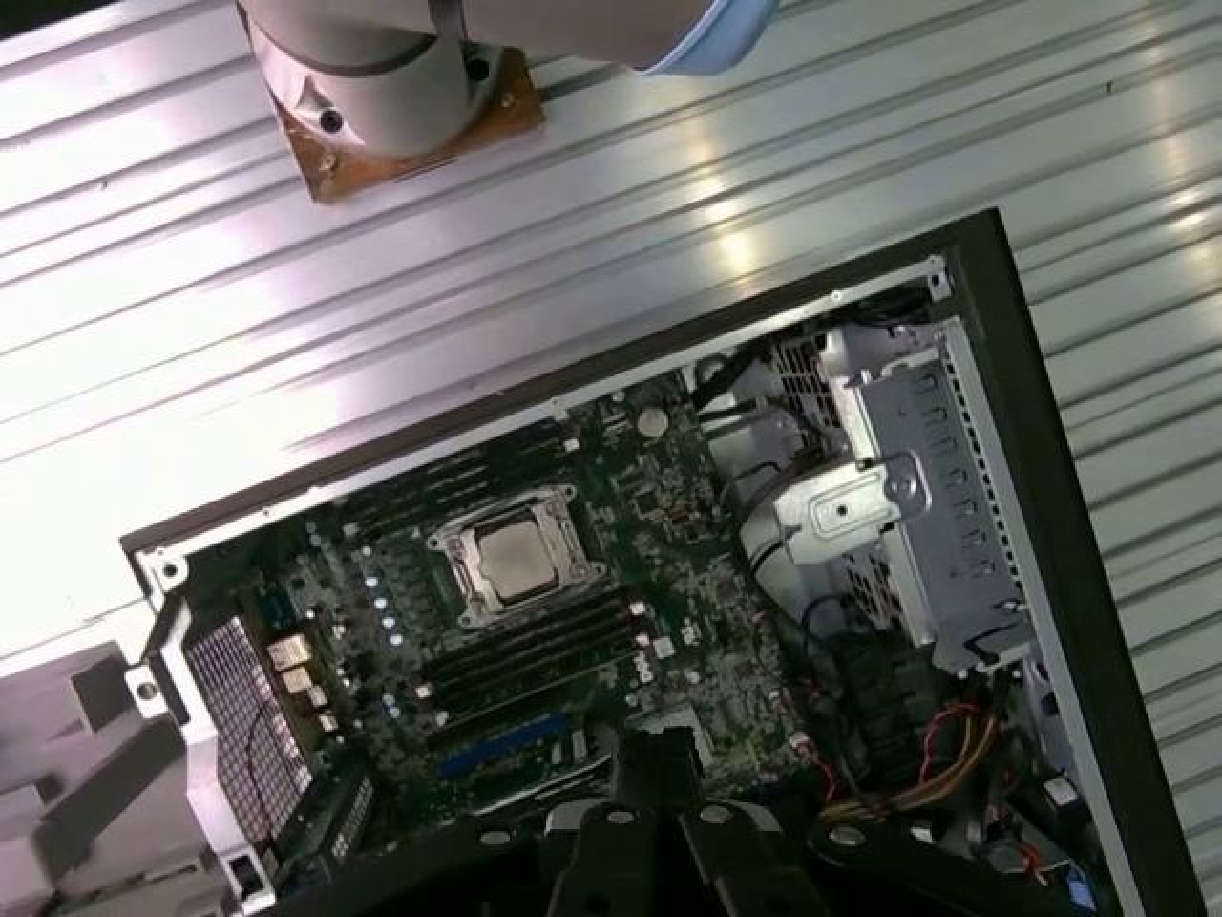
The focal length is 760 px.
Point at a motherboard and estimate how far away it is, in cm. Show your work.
Pixel: (541, 593)
Edge pixels: (322, 726), (747, 567)
Span in pixels = sqrt((747 - 322)**2 + (726 - 567)**2) = 454 px
Actual span ~ 29.7 cm
Depth = focal length * actual span / span in pixels = 760 * 29.7 / 454 = 49.7 cm
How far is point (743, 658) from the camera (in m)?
0.52
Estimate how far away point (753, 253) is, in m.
0.52
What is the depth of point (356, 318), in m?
0.50
